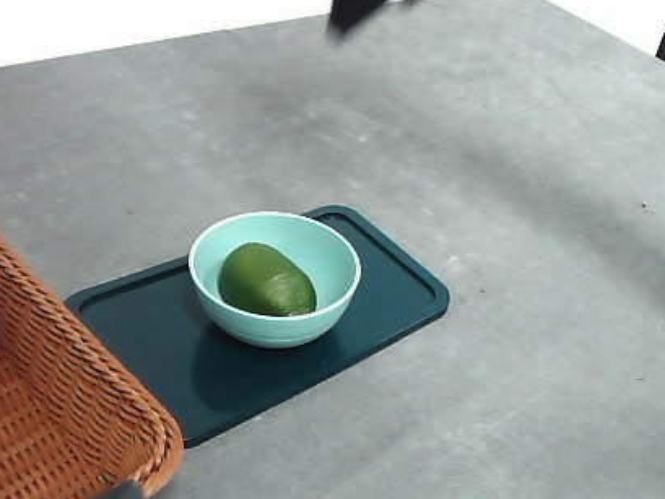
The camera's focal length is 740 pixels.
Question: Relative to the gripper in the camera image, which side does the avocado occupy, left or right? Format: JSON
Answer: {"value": "left"}

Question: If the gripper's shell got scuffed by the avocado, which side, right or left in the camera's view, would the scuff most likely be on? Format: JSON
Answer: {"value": "left"}

